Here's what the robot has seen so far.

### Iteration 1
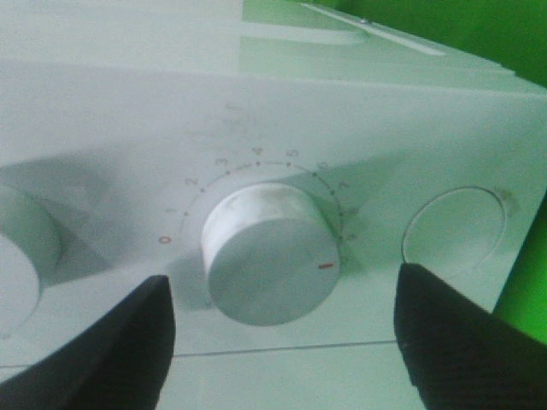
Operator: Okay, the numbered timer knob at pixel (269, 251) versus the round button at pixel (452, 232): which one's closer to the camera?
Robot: The numbered timer knob.
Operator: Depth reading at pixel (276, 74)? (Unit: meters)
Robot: About 0.105 m.

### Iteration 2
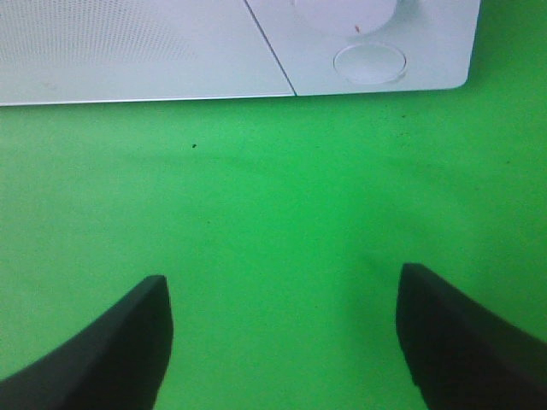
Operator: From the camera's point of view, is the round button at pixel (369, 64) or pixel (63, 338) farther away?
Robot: The round button at pixel (369, 64).
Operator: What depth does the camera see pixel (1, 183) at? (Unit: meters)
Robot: About 0.307 m.

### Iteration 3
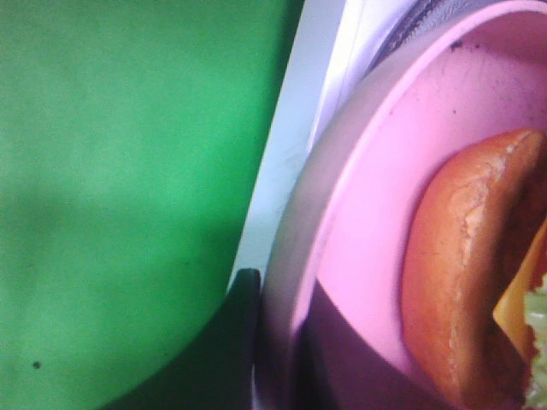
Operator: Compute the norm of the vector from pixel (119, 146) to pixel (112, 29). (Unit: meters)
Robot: About 0.038 m.
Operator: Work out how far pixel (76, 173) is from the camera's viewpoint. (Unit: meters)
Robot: About 0.140 m.

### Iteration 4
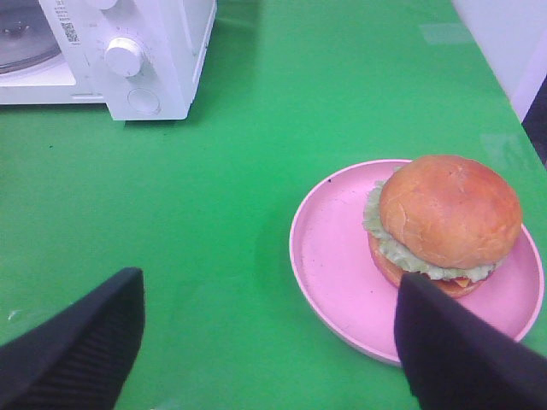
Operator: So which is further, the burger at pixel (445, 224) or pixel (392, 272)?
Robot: Pixel (392, 272).
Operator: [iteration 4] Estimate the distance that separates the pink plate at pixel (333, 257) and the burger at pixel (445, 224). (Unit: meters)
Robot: About 0.116 m.

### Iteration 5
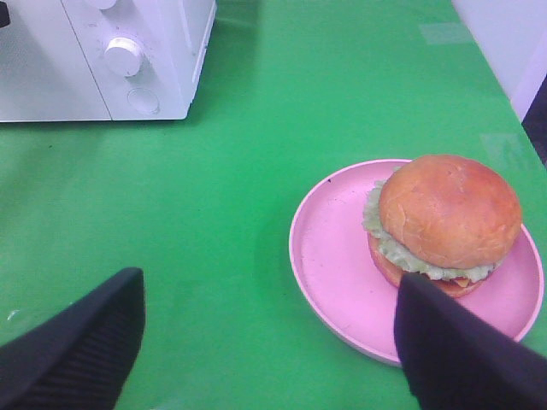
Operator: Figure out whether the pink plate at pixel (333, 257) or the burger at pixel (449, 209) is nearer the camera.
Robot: The burger.
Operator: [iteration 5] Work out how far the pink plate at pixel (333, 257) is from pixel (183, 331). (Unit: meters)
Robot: About 0.143 m.
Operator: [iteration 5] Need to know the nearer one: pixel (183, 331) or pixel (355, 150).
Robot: Pixel (183, 331).
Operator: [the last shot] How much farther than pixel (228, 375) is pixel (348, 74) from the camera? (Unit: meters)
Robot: About 0.238 m.
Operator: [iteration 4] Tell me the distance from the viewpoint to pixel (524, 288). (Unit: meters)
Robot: About 0.345 m.
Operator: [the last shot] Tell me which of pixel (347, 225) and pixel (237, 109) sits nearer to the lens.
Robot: Pixel (347, 225).
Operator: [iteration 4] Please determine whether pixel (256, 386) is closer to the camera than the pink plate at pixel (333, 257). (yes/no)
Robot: Yes.
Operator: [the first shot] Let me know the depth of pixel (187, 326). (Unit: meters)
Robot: About 0.136 m.
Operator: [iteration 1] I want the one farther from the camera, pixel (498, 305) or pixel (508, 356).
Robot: Pixel (498, 305).
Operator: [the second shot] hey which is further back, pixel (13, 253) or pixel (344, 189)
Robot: Pixel (13, 253).
